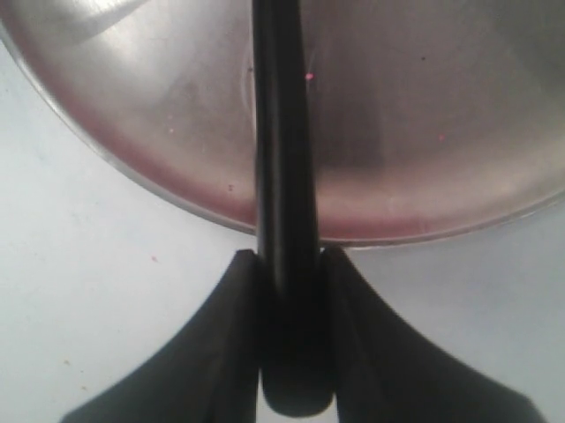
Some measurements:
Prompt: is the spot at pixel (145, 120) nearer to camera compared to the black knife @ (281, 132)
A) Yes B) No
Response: B) No

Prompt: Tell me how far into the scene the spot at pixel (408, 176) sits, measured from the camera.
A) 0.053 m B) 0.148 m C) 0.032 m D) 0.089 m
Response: B) 0.148 m

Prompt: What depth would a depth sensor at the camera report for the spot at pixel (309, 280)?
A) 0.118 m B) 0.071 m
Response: A) 0.118 m

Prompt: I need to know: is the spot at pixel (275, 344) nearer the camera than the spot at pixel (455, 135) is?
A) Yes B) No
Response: A) Yes

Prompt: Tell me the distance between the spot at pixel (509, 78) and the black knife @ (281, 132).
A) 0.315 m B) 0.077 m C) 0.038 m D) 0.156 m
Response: B) 0.077 m

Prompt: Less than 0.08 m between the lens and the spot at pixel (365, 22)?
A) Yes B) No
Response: B) No

